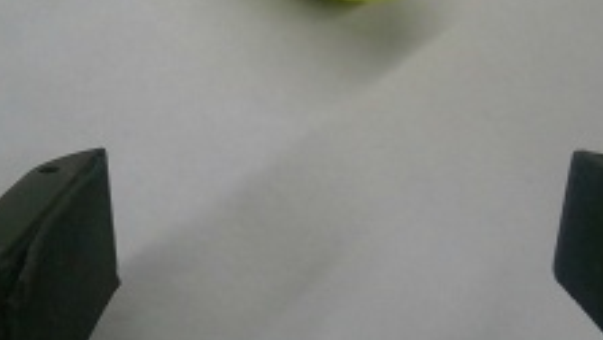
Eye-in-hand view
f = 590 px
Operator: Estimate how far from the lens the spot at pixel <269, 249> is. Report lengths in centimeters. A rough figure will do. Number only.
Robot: 14
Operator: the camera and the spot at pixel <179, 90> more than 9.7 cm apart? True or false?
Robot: true
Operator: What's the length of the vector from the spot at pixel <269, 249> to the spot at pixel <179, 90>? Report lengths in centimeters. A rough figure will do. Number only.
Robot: 5
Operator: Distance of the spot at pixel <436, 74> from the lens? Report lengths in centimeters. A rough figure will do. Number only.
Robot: 19
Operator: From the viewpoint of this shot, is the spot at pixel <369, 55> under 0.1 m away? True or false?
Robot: false
